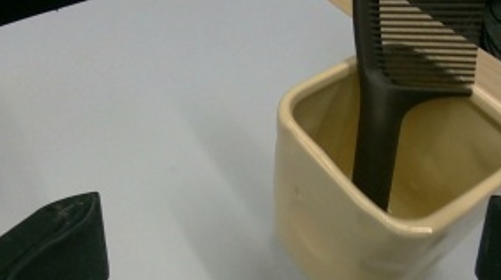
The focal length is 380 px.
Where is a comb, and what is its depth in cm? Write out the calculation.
Location: (417, 9)
Opposite edges: (360, 90), (470, 90)
Span in pixels = 470 - 360 = 110 px
Actual span: about 4.5 cm
Distance from the camera = focal length * actual span / span in pixels = 380 * 4.5 / 110 = 15.5 cm
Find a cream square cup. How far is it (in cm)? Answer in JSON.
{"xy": [364, 249], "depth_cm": 14.3}
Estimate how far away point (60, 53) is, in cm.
35.7
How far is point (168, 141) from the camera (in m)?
0.293
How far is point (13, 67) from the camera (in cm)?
34.7
